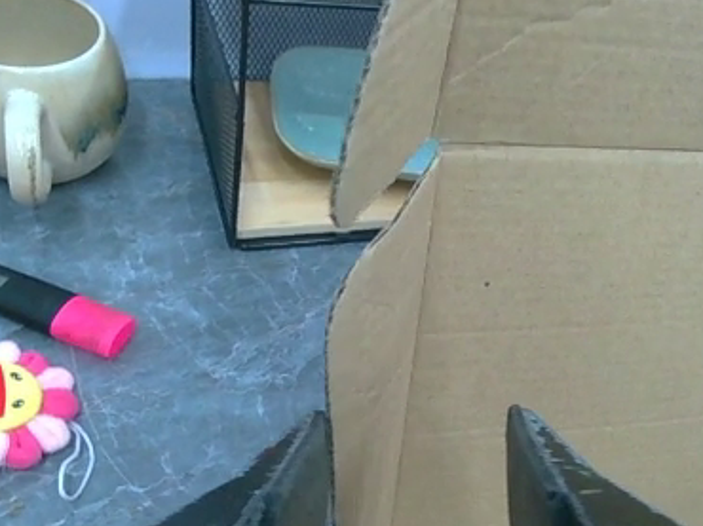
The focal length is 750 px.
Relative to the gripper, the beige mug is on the left.
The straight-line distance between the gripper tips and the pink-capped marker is 31 cm.
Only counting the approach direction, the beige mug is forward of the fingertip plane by 26 cm.
